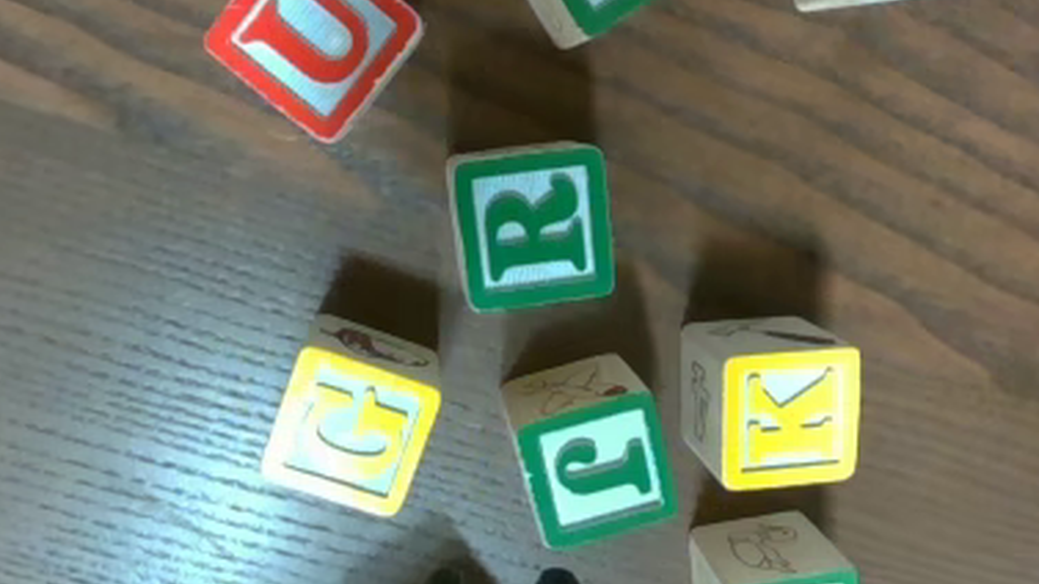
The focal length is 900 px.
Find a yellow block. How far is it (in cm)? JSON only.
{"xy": [359, 411], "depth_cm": 18.1}
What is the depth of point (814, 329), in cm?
20.4
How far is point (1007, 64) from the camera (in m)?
0.210
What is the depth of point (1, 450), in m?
0.206
